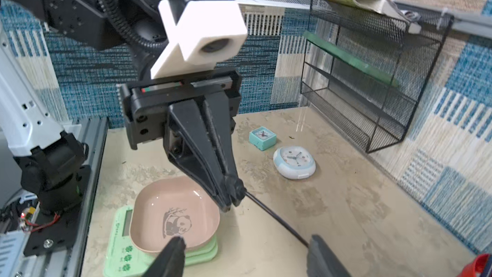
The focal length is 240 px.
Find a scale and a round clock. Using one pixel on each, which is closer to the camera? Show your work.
Scale: pixel (128, 261), depth ≈ 38.7 cm
Round clock: pixel (293, 160), depth ≈ 61.3 cm
Compare the depths: 38.7 < 61.3
Closer to the camera: scale
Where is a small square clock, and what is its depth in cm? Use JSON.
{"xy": [262, 139], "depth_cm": 68.9}
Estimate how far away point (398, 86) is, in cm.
62.9
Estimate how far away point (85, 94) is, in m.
0.70
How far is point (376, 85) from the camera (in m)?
0.69
